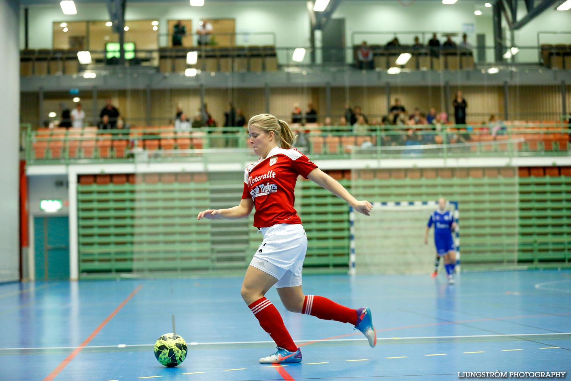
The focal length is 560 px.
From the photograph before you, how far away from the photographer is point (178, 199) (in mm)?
19500

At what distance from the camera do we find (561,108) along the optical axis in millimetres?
27469

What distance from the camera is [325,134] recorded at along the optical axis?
1998 centimetres

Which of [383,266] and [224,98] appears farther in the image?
[224,98]

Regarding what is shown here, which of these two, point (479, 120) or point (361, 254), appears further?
point (479, 120)

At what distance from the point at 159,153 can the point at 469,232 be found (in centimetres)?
1131

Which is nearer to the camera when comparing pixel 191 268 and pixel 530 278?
pixel 530 278

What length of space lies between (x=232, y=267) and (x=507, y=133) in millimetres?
10903

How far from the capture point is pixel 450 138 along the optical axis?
1972 cm

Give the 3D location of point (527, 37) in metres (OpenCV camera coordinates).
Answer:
(12.21, -7.72, 28.27)

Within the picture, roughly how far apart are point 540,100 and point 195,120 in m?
17.2

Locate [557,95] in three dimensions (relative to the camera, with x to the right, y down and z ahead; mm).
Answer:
(13413, -4684, 27578)

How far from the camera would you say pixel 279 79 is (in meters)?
25.1

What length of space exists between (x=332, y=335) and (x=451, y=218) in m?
9.34

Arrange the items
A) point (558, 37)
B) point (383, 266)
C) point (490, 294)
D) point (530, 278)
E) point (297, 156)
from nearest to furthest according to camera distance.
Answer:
point (297, 156), point (490, 294), point (530, 278), point (383, 266), point (558, 37)

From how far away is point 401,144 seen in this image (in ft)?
65.1

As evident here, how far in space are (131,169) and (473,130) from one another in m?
12.3

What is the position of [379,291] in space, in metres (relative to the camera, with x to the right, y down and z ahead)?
(2.07, 2.23, 12.34)

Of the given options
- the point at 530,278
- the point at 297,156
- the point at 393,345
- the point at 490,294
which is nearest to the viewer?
the point at 297,156

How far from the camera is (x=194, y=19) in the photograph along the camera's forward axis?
28.3m

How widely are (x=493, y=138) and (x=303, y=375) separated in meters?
17.6

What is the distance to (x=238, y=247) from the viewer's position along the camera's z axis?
1930cm

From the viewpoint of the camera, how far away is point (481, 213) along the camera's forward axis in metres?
20.0
